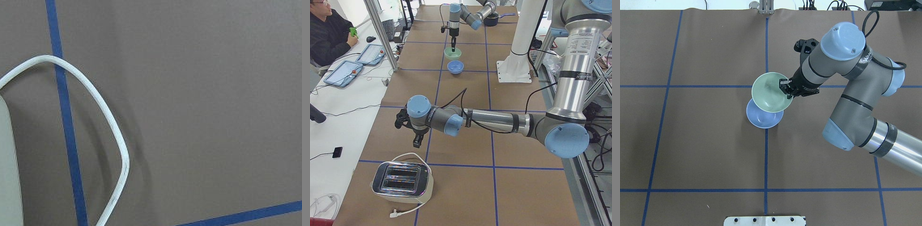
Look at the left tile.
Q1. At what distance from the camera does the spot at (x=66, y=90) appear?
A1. 0.416 m

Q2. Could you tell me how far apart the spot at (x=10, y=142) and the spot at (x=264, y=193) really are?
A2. 0.269 m

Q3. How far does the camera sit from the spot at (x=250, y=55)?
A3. 0.439 m

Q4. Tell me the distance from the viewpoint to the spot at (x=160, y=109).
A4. 0.418 m

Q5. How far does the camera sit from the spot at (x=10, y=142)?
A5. 0.369 m

